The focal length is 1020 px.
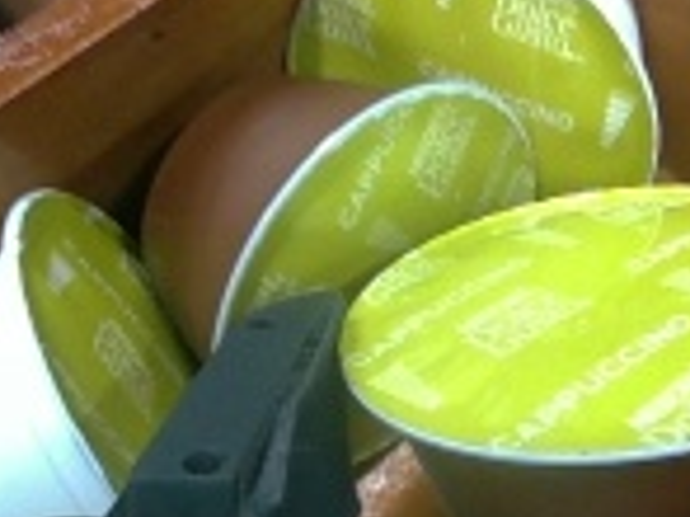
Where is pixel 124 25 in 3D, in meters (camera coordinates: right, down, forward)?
(-0.024, -0.026, 0.120)

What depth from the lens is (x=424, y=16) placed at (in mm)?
132

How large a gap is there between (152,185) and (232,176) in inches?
0.64

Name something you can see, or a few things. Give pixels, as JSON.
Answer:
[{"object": "brown coffee capsule", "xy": [626, 387]}]

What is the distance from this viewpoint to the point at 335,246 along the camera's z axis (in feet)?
0.36

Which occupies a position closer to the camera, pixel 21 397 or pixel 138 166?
pixel 21 397

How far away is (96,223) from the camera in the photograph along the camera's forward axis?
0.13 metres

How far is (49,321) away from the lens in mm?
104

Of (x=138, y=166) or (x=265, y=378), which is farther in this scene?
(x=138, y=166)

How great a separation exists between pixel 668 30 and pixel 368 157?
2.30 inches

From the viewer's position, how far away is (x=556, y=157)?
5.35 inches

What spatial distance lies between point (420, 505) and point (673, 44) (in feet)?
0.25

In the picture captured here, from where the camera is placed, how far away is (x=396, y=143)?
0.12 meters

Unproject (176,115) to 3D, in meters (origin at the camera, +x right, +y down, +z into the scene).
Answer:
(-0.021, -0.018, 0.135)

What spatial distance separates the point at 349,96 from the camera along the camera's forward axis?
12.4 cm

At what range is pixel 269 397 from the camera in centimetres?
8.0

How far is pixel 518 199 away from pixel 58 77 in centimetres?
5.9
